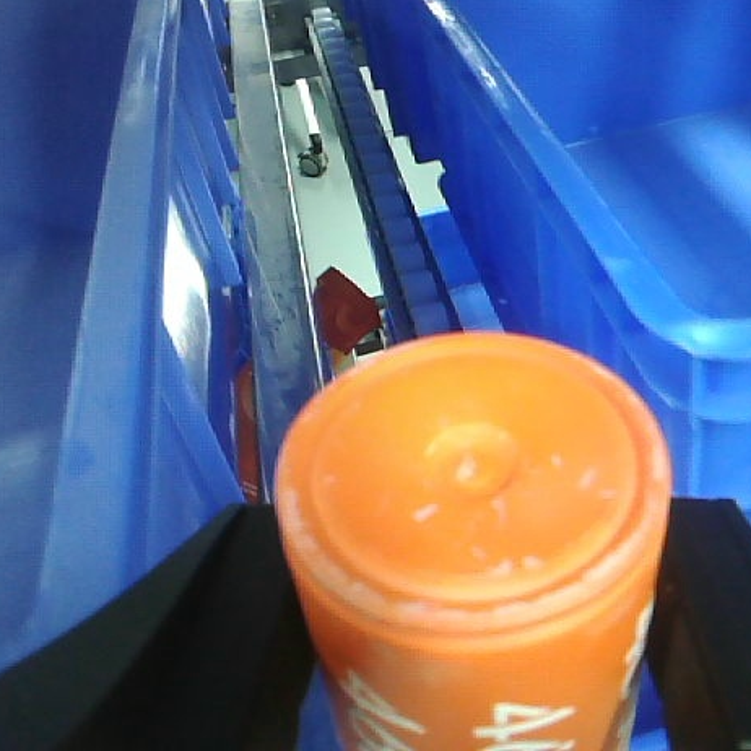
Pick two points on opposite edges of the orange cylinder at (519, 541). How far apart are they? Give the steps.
Actual size ≈ 4.2 cm
Edge pixels: (283, 541), (665, 541)
Size in the image = 665 - 283 = 382 px
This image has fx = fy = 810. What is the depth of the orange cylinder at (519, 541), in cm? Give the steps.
Distance = focal length × actual size / size in the image = 810 × 4.2 / 382 = 8.9 cm
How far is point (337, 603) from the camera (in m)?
0.08
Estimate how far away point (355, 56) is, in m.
0.90
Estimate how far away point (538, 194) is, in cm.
32.3
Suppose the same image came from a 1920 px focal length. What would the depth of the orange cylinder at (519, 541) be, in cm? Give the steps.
Distance = focal length × actual size / size in the image = 1920 × 4.2 / 382 = 21.1 cm
